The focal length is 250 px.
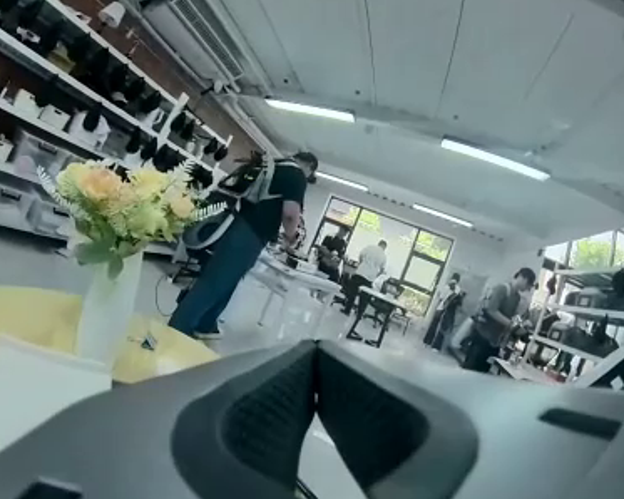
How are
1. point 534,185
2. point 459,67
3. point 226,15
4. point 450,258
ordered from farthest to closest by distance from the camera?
point 450,258, point 534,185, point 226,15, point 459,67

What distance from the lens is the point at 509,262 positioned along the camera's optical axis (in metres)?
4.141

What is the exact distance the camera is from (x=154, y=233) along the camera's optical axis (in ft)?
0.939

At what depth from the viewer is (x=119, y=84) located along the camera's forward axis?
1.615 metres

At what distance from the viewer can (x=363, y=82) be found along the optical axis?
93.05 inches

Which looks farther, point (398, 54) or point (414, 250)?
point (414, 250)

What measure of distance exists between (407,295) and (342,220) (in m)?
1.899

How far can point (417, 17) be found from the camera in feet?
4.372

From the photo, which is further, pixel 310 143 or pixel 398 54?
pixel 310 143

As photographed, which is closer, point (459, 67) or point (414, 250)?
point (459, 67)

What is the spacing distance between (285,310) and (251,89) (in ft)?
10.219

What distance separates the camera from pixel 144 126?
2.047 metres

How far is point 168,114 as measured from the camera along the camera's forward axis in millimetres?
2288

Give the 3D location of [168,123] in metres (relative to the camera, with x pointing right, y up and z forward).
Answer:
(-1.563, 1.332, 2.274)

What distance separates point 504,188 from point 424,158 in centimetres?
126.5

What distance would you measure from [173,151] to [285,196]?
1875mm

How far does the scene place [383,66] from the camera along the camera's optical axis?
1996 mm

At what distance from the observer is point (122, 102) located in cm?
182.2

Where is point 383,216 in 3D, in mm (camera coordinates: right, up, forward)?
(1358, 600, 4611)

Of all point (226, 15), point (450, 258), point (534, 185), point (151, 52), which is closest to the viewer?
point (226, 15)

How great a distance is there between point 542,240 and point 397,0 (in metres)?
4.765

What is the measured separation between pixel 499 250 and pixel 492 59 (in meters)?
3.886

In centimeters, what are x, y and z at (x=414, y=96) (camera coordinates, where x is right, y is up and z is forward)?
(109.4, 159.5, 225.3)
